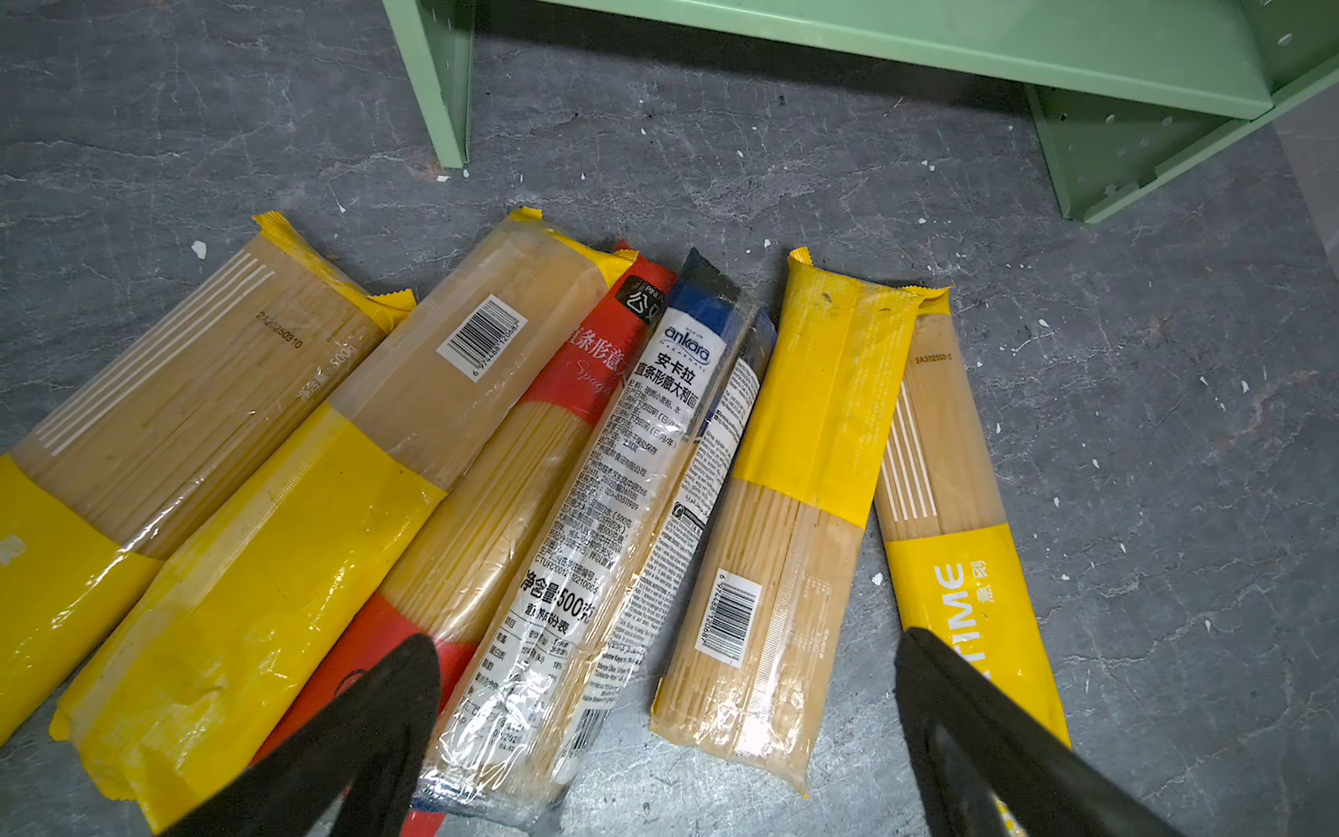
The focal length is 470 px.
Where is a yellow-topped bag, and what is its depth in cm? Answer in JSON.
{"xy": [183, 692], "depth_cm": 18.1}
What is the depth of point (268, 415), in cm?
21.8
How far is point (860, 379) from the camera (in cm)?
28.0
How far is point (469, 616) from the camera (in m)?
0.209
